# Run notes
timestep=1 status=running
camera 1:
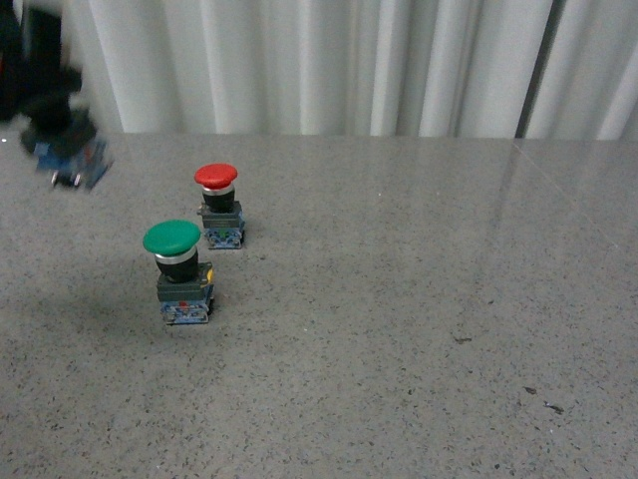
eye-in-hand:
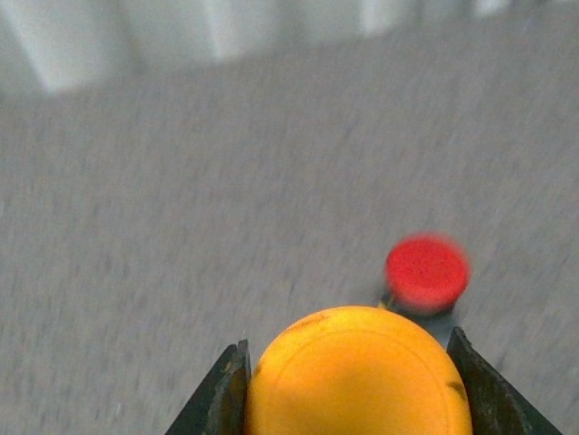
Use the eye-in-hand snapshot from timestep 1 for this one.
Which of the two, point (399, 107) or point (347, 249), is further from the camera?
point (399, 107)

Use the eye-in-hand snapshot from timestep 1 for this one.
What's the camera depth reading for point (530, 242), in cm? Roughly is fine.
34 cm

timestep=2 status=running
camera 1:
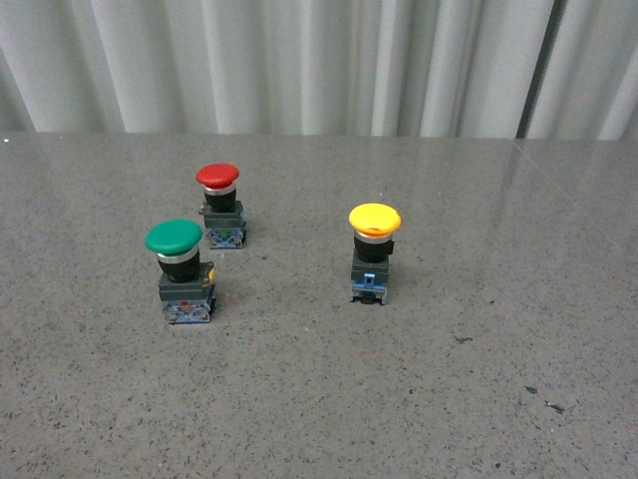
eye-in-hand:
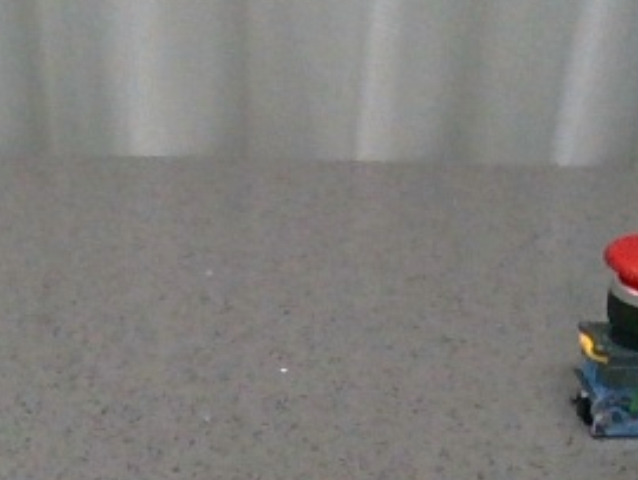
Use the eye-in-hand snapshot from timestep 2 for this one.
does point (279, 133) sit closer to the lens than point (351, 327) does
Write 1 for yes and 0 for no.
0

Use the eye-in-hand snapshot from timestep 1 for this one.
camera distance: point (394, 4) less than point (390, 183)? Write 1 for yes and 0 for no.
0

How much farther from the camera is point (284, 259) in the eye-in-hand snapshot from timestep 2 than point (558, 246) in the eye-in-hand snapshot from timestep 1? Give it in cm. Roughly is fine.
20 cm

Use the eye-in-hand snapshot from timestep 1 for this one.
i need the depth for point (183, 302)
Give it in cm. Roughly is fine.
33 cm

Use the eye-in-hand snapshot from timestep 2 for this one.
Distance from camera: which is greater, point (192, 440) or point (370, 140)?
point (370, 140)

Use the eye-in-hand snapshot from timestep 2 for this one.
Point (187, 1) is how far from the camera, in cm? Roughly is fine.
65 cm

